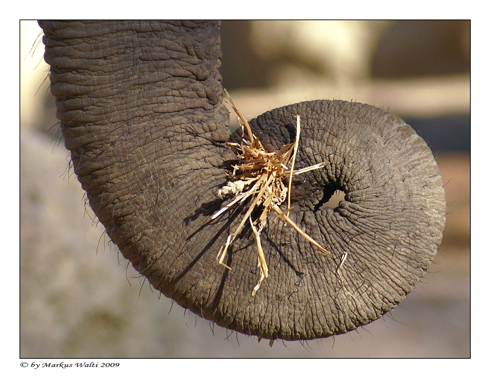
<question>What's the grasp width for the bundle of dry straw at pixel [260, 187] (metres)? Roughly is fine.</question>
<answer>~0.09 m</answer>
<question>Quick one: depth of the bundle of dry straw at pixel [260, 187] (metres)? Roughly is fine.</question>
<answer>~0.60 m</answer>
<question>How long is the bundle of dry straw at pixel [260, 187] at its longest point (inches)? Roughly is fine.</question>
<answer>~7 in</answer>
